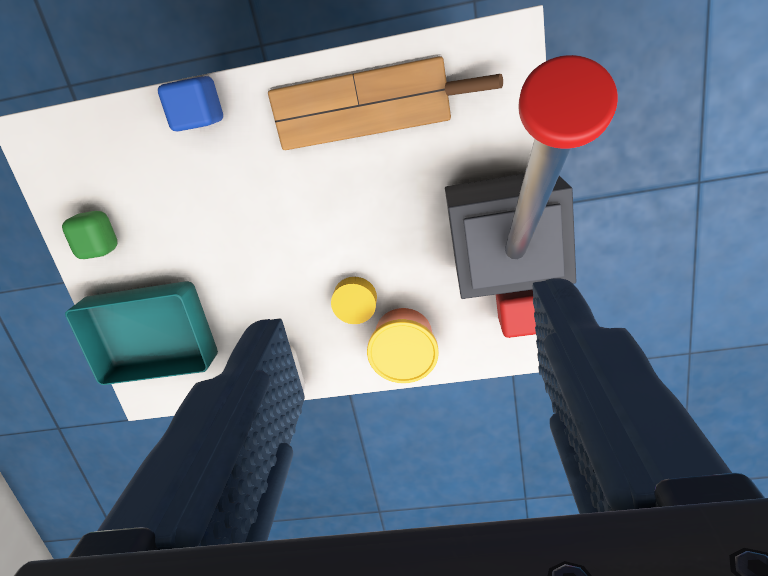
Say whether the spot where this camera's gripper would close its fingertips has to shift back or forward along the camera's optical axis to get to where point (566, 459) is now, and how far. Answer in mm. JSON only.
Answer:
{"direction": "back", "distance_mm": 38}

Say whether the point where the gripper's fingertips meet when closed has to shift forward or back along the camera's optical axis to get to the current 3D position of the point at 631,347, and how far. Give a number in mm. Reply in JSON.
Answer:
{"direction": "back", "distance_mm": 47}

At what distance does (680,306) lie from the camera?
1.47 meters

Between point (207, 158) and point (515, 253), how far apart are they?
42.0 centimetres

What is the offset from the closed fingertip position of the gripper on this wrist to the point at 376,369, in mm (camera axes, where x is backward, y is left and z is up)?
(-608, 18, -100)

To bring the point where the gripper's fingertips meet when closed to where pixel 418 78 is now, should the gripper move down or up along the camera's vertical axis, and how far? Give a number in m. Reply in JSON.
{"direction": "up", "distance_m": 0.268}

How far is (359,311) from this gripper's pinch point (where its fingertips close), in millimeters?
611

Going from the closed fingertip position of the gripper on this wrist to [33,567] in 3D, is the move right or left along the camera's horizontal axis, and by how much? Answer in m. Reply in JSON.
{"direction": "left", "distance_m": 0.053}

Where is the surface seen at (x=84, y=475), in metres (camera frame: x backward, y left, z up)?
(-1.868, 1.047, -0.655)

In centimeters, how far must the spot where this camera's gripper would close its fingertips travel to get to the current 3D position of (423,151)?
57.2

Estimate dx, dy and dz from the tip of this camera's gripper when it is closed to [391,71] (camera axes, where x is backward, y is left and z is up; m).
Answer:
(-0.490, -0.001, 0.276)

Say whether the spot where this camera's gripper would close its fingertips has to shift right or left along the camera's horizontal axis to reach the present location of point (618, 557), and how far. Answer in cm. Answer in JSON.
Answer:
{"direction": "right", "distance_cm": 1.7}

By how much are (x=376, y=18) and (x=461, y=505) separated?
151.0cm

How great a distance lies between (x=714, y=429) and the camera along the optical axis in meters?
1.63

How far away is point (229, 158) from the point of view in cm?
70.8

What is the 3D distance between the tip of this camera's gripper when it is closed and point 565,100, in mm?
203

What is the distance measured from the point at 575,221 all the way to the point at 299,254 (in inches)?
35.06

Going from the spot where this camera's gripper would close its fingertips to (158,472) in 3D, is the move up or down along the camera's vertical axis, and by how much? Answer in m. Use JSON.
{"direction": "down", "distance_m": 0.018}

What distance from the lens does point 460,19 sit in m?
1.21

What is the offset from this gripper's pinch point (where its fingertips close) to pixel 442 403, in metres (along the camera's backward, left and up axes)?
(-1.498, -0.173, -0.341)
